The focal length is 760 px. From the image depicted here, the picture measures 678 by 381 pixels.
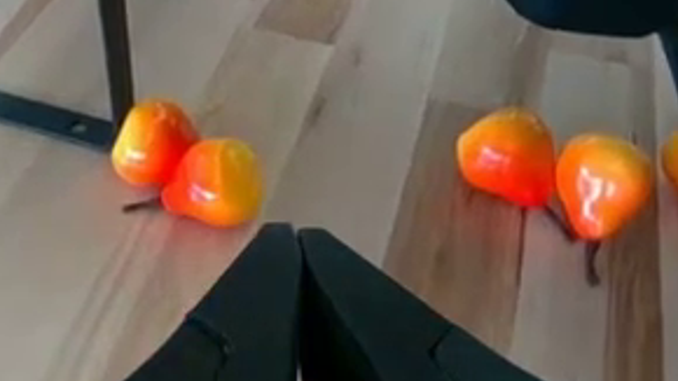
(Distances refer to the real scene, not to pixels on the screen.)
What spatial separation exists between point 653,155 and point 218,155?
16.9 centimetres

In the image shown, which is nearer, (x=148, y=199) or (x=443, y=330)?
(x=443, y=330)

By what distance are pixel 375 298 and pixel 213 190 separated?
0.553 feet

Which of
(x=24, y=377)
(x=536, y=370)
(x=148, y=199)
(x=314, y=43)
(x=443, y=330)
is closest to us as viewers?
(x=443, y=330)

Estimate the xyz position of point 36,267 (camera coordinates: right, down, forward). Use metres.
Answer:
(-0.102, 0.026, 0.244)

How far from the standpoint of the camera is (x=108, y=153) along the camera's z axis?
27.9 cm

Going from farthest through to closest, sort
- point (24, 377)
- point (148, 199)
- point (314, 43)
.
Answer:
point (314, 43) > point (148, 199) > point (24, 377)

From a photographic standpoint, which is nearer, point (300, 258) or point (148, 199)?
point (300, 258)

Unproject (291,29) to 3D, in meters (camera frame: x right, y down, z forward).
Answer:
(-0.022, -0.073, 0.339)

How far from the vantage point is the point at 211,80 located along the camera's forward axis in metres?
0.312

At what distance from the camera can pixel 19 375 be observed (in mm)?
220

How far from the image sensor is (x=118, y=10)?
23.9 centimetres

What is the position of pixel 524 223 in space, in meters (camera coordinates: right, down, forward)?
(0.064, 0.011, 0.280)

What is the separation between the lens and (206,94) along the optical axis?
30.7 cm

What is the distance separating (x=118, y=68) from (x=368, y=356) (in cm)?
20.8

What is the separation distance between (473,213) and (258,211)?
7.7 centimetres

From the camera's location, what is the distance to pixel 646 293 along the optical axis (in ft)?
0.875

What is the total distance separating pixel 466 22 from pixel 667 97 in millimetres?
88

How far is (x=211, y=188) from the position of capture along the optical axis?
246mm

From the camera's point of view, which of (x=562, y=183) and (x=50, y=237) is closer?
(x=50, y=237)

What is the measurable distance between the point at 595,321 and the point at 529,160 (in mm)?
56

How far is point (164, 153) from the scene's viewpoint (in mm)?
253

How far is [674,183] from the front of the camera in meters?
0.295
